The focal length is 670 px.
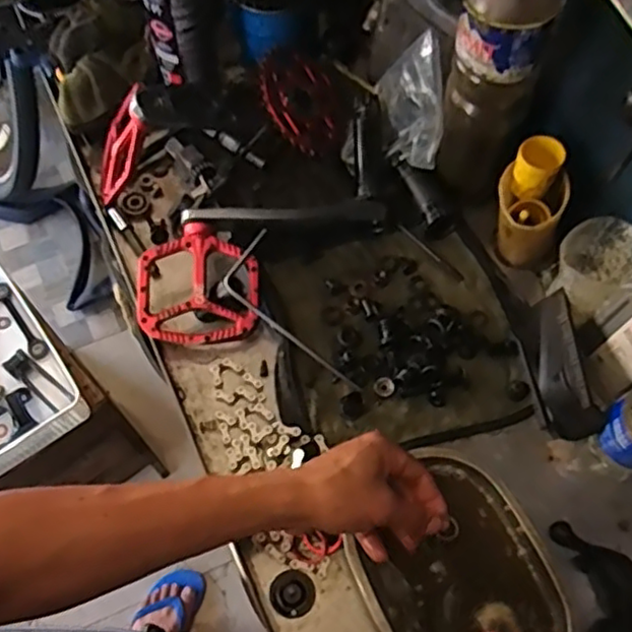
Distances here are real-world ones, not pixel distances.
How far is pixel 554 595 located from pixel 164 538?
33.6 centimetres

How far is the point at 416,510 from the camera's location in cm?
50.2

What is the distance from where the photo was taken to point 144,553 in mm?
430

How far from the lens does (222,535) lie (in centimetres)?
45.9

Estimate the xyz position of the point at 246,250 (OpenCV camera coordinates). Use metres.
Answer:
(-0.066, -0.061, 0.642)

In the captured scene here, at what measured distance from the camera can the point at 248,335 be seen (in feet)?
2.10

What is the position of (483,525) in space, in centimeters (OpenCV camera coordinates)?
(14.8, 18.6, 57.8)

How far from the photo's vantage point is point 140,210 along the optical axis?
2.368ft

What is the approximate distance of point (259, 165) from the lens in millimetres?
726

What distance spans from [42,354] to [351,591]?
0.77 m

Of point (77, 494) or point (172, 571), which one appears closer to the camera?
point (77, 494)

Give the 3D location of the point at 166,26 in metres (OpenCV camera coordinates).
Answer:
(-0.149, -0.284, 0.694)

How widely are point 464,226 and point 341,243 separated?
12.5 centimetres

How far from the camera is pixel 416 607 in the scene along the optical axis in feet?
1.79

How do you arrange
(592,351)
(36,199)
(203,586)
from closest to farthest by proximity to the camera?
(592,351) < (203,586) < (36,199)

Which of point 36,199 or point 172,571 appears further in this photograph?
point 36,199

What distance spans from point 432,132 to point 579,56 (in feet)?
0.46

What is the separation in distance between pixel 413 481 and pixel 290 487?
0.373 ft

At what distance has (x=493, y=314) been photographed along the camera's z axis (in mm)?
660

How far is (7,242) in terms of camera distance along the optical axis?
1.72 meters

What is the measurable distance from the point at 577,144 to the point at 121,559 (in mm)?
526

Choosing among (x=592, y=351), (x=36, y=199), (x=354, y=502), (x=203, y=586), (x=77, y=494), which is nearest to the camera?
(x=77, y=494)

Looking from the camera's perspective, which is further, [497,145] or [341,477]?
[497,145]
